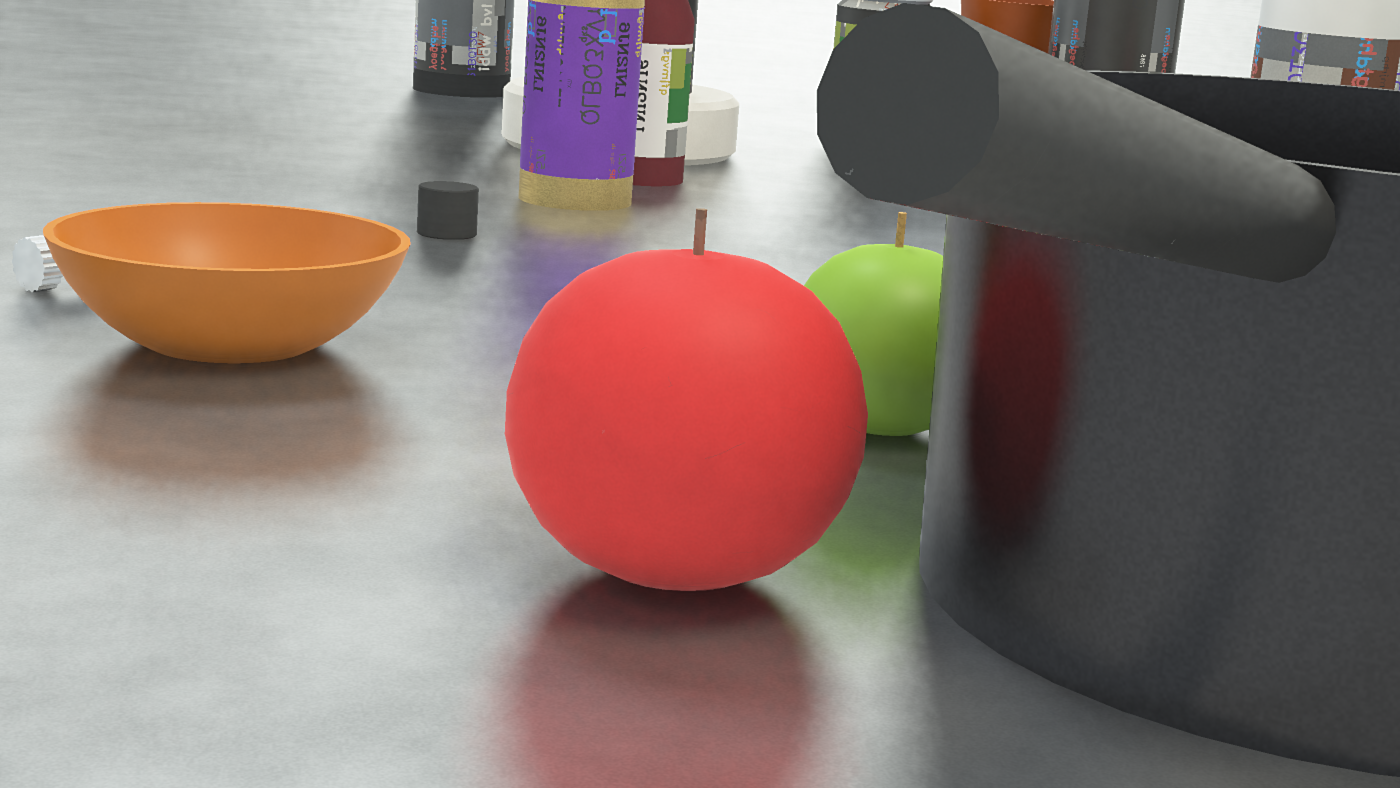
Prompt: From the camera, how far is the spot at pixel (911,0)? Round it. Reply in plain English.
Response: The spot at pixel (911,0) has a depth from the camera of 122 cm.

Prompt: what is distance of the bowl at (226,297) to the camera
Round it. Reply in plain English.
Response: The z-distance from the camera to the bowl at (226,297) is 58 cm.

Prompt: Can you tell me whether the cylinder at (447,210) or the spot at pixel (1066,338) is closer to the camera? Reply in plain English.
Response: Depth-wise, of the cylinder at (447,210) and the spot at pixel (1066,338), the nearer is the spot at pixel (1066,338).

Prompt: Find the distance between the spot at pixel (926,51) and the camera. Round it. Reply in plain English.
Response: The camera's distance to the spot at pixel (926,51) comes out to 21 cm.

Prompt: From the camera's point of view, is the spot at pixel (131,102) or the spot at pixel (987,227) farther away? Reply in plain English.
Response: For the spot at pixel (987,227) versus the spot at pixel (131,102), the deeper object is the spot at pixel (131,102).

Prompt: Which one is closer to the lens, the spot at pixel (941,97) or the spot at pixel (110,323), in this image? Reply in plain English.
Response: When the spot at pixel (941,97) and the spot at pixel (110,323) are compared by distance to the camera, the closer is the spot at pixel (941,97).

